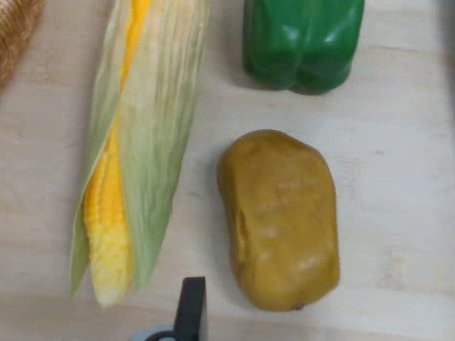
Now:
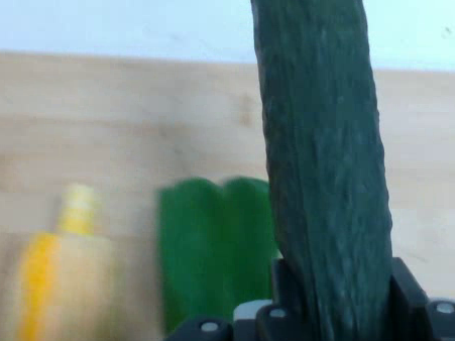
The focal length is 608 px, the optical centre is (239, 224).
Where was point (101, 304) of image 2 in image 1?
[200, 28]
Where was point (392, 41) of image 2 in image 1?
out of view
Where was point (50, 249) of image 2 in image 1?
out of view
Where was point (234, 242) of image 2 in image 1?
out of view
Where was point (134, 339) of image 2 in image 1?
[221, 81]
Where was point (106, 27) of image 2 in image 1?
out of view
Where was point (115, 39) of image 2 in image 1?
out of view
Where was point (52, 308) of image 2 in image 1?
[161, 17]
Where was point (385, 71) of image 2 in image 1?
out of view
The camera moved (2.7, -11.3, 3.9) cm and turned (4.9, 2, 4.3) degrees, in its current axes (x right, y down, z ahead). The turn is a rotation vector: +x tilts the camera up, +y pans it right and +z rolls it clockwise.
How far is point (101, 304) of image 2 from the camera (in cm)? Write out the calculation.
In image 1: (200, 28)
Lens distortion: small
With the camera's turn undone = (200, 28) rotated by (-4.9, -2, -4.3) degrees = (167, 88)
Parallax in y = 88 - 304 = -216 px
Pixels from centre = 88 - 224 = -136 px
Depth = (focal length * move down - pixels from centre * move ahead) / parallax = (608 * (-11.3) - (-136) * 3.9) / (-216) = (-6870.4 - (-530.4)) / (-216) = -6340 / (-216) = 29.4 cm
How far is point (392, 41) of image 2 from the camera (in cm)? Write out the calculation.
In image 1: out of view, so can't triangulate
Depth ~ 40.2 cm
